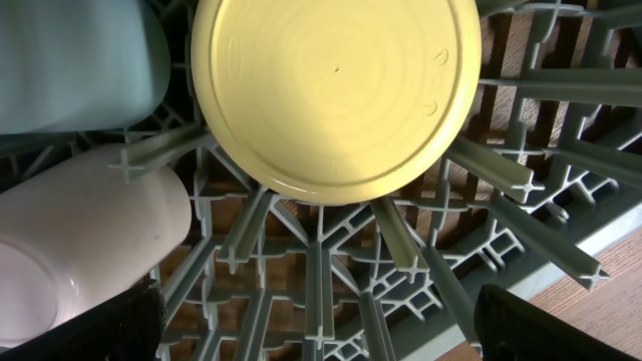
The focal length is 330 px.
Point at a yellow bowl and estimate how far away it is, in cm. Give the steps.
Position in the image: (335, 79)
Endpoints: (200, 102), (470, 102)
Apparent size = 470 − 200 = 270 px
Physical size ≈ 9.4 cm
Distance = focal length × physical size / apparent size = 330 × 9.4 / 270 = 11.5 cm
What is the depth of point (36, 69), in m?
0.10
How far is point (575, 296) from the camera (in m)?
0.25
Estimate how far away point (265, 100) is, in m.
0.11
